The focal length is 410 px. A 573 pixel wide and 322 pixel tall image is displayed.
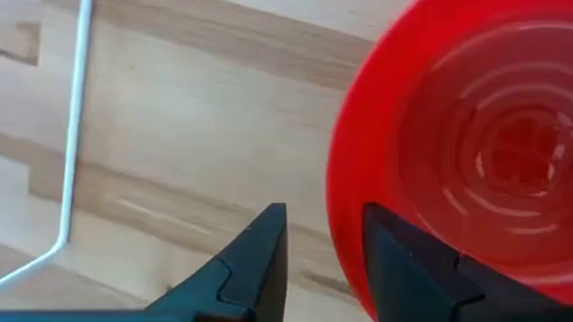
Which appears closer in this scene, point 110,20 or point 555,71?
point 555,71

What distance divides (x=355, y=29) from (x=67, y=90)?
0.381ft

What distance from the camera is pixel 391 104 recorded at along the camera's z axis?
12.5 cm

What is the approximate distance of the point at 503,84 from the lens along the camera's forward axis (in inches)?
4.82

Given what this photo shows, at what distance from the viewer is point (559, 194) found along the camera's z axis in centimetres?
12.9

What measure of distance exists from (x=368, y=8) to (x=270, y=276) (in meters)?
0.095

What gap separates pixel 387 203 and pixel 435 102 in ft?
0.114

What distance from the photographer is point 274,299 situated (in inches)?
3.12

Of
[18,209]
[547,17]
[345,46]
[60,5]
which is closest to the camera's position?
[547,17]

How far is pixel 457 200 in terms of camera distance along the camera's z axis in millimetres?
134

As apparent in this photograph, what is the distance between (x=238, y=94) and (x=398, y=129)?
0.058 m

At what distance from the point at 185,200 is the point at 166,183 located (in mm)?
10

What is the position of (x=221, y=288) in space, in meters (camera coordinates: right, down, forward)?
(-0.010, 0.020, 0.064)

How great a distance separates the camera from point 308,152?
5.87 inches

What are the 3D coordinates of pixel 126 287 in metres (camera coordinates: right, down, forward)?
(-0.071, 0.056, 0.185)

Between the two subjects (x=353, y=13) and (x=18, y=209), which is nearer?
(x=353, y=13)

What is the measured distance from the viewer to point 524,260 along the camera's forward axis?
134mm

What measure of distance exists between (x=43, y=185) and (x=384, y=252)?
0.517 ft

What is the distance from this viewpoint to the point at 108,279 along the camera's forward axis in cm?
18.6

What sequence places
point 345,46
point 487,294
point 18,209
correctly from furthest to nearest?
point 18,209 → point 345,46 → point 487,294

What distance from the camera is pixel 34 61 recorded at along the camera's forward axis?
16.7cm

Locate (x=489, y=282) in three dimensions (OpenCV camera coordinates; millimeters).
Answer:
(33, 19, 66)

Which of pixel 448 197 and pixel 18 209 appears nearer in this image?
pixel 448 197
